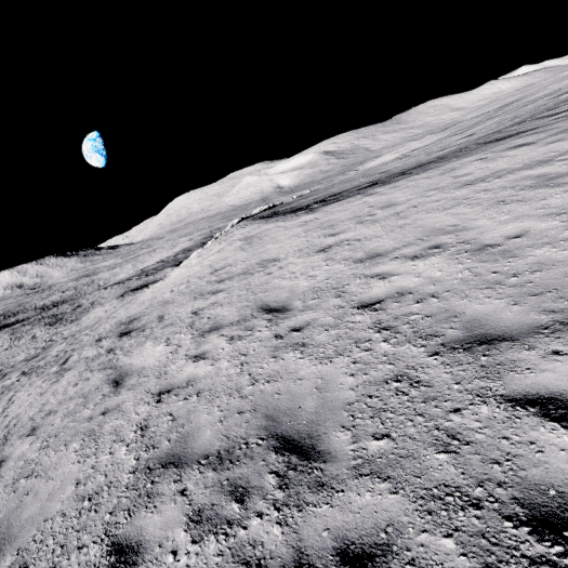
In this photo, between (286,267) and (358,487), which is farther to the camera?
(286,267)

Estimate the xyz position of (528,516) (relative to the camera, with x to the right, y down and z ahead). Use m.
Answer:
(1.61, 1.54, 2.36)

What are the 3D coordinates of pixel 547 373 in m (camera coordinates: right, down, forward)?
(2.47, 0.85, 3.38)

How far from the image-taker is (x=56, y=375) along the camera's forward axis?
38.1ft

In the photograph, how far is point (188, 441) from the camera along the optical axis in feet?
15.0

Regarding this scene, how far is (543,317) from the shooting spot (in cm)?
411

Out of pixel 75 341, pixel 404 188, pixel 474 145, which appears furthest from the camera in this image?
pixel 75 341

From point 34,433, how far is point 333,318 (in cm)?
694

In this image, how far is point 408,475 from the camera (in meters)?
2.96

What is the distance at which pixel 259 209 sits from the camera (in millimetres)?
32331

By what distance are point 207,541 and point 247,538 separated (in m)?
0.41

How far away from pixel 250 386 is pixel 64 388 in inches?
288

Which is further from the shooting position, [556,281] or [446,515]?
[556,281]

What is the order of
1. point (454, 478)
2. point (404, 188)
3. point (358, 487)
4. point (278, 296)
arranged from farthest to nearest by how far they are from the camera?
point (404, 188) → point (278, 296) → point (358, 487) → point (454, 478)

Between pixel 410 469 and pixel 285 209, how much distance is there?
20923 millimetres

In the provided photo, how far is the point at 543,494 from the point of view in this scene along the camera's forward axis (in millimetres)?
2453

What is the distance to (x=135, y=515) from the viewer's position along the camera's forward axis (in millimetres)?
3688

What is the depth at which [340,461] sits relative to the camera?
3351 millimetres

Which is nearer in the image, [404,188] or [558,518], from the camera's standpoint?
[558,518]

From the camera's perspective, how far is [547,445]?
9.09ft

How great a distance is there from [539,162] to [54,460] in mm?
12353

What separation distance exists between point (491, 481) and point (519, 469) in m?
0.23

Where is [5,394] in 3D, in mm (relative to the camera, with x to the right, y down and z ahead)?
(-11593, 4599, 13808)
